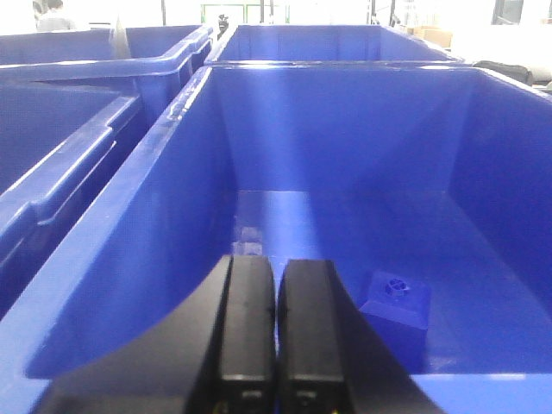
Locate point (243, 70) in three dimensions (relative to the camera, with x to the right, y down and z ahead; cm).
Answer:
(-2.8, -14.4, 52.3)

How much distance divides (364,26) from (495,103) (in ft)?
1.725

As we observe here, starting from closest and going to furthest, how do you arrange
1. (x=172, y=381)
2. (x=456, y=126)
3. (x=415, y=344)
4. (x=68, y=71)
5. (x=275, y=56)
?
1. (x=172, y=381)
2. (x=415, y=344)
3. (x=68, y=71)
4. (x=456, y=126)
5. (x=275, y=56)

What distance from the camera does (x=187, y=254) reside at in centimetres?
34.3

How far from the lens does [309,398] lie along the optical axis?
7.0 centimetres

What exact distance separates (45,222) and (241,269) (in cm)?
15.4

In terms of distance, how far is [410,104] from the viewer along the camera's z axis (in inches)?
21.10

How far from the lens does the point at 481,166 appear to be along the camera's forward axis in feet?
1.635

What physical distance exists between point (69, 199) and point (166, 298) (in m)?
0.087

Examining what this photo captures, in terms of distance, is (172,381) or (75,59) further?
(75,59)

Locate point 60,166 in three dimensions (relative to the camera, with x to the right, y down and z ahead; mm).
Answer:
(-124, -13, 258)

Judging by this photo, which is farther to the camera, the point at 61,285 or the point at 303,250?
the point at 303,250

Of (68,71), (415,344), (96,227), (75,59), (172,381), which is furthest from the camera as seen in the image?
(75,59)

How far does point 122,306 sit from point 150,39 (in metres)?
0.645

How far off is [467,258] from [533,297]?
0.234 ft

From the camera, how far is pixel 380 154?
1.845 feet

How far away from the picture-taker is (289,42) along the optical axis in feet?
3.023

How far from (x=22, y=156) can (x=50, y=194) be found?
0.840ft

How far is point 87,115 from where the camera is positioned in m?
0.428

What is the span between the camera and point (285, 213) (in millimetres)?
531

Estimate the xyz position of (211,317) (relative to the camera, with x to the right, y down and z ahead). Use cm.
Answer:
(-1.1, 2.6, 8.4)

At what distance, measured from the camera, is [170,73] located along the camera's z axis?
436 mm

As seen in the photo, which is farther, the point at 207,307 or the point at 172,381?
the point at 207,307
